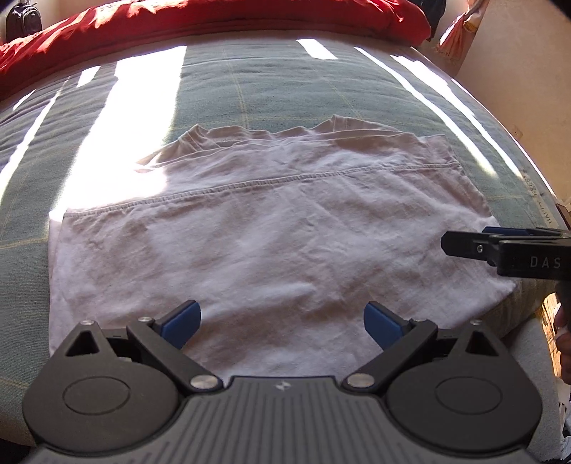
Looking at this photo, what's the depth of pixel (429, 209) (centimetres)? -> 24.5 cm
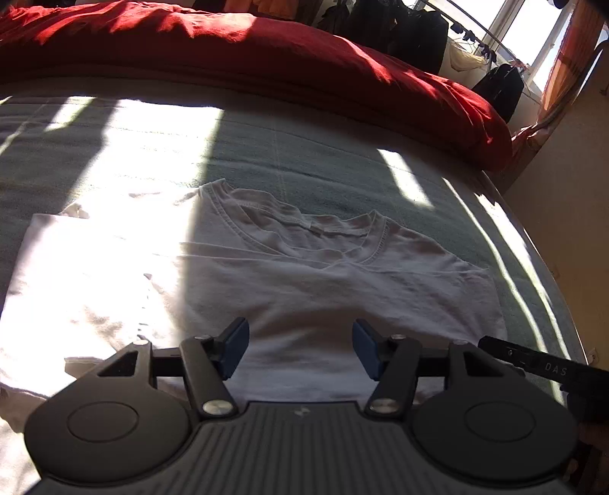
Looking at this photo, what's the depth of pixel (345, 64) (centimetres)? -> 48.5 cm
